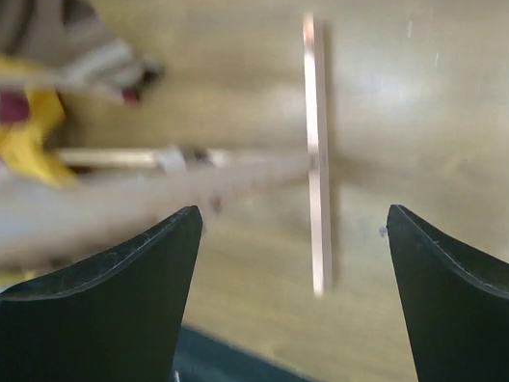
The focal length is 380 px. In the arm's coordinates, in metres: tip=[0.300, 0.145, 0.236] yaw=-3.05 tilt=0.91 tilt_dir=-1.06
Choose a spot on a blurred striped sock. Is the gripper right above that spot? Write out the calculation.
Blurred striped sock: at (65, 26)
Where the gripper would land: (414, 168)
Offset right in the picture ≈ -0.310 m
Offset up in the picture ≈ 0.140 m
Picture right, in the arm's axes = (cos(yaw), sin(yaw)) = (cos(-3.05), sin(-3.05)) = (-0.996, -0.091)
Picture up, in the arm's axes = (-sin(yaw), cos(yaw)) = (0.091, -0.996)
Move = offset right * picture right + offset up * picture up = -0.310 * (-0.996, -0.091) + 0.140 * (0.091, -0.996) = (0.322, -0.111) m
Goal = tip + move = (0.300, 0.145) + (0.322, -0.111) = (0.622, 0.034) m
Distance to move = sqrt(0.322^2 + (-0.111)^2) = 0.341 m
Lined up (within 0.02 m)? 0.341 >= 0.02, so no
